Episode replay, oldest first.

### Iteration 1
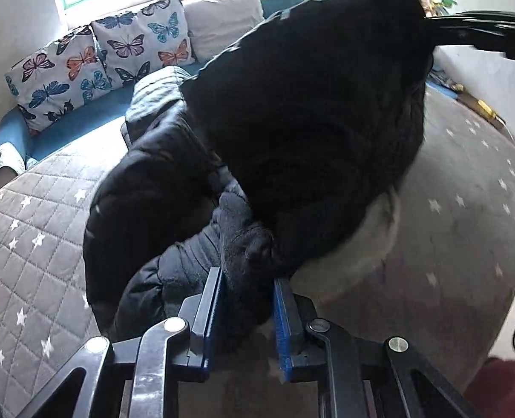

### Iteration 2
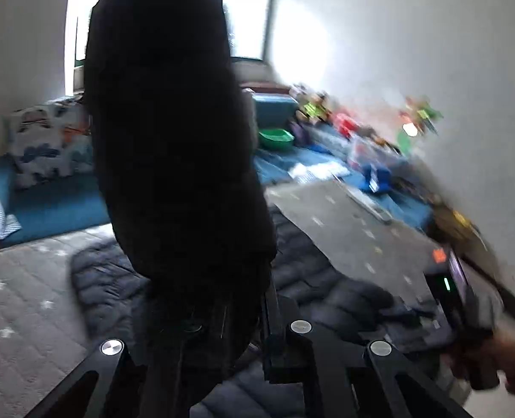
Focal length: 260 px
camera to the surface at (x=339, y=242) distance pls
49.9 centimetres.
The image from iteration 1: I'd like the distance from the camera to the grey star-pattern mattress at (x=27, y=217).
36.1 centimetres.
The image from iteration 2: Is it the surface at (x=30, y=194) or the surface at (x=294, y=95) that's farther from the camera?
The surface at (x=294, y=95).
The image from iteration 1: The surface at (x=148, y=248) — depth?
23.9 centimetres.
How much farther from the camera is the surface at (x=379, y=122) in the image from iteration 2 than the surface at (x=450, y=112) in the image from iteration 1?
163.3 centimetres.
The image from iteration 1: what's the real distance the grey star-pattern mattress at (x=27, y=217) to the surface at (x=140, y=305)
41.7 centimetres.
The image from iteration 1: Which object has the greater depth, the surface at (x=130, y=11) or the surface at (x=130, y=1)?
The surface at (x=130, y=1).
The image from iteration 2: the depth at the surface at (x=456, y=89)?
143.2 centimetres.
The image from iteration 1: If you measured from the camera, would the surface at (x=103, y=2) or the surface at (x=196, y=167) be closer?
The surface at (x=196, y=167).
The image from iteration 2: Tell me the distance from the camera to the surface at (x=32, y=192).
125.9 centimetres.
